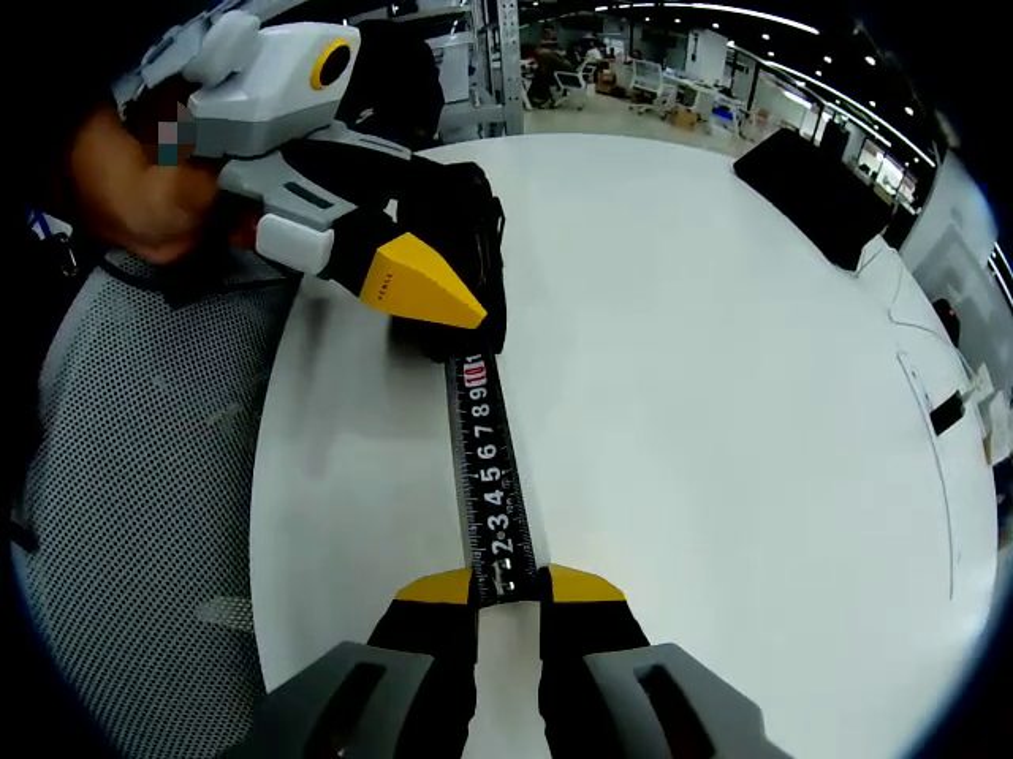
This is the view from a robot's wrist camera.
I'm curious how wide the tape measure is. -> That'd be about 23 mm.
